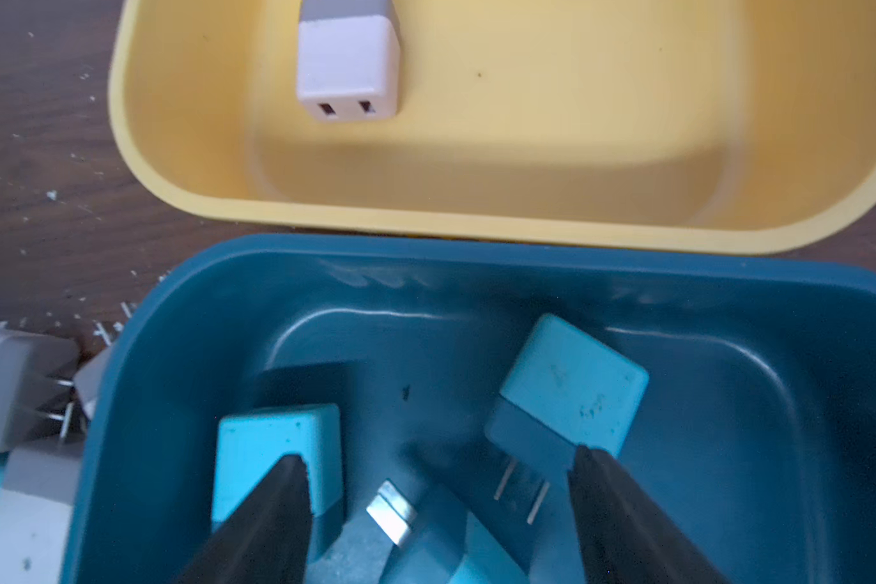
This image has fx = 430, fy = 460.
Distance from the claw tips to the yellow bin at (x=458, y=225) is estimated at 62 mm.
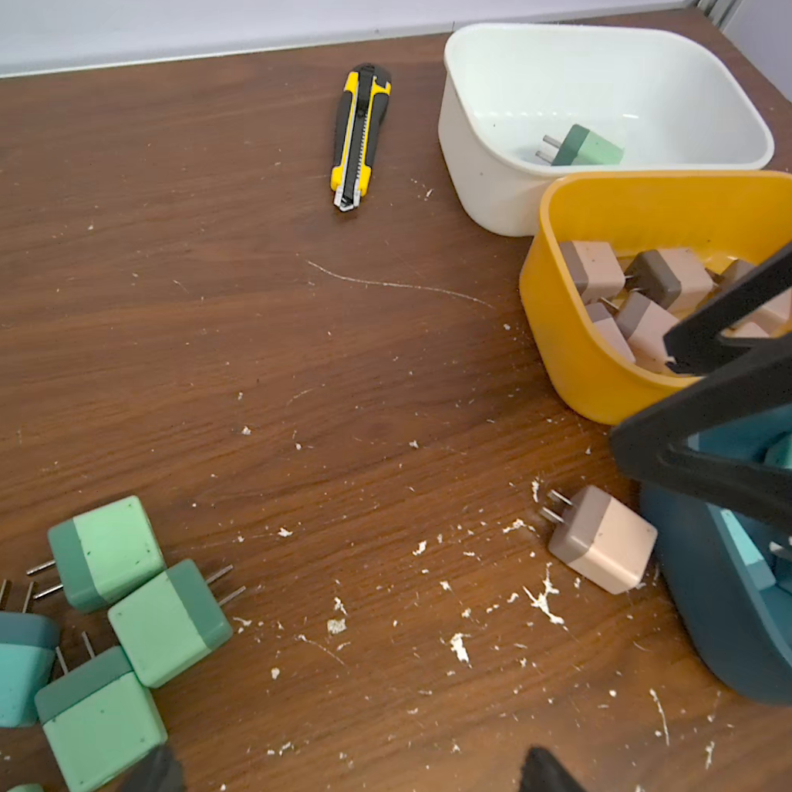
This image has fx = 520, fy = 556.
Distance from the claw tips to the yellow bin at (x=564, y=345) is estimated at 296 mm.
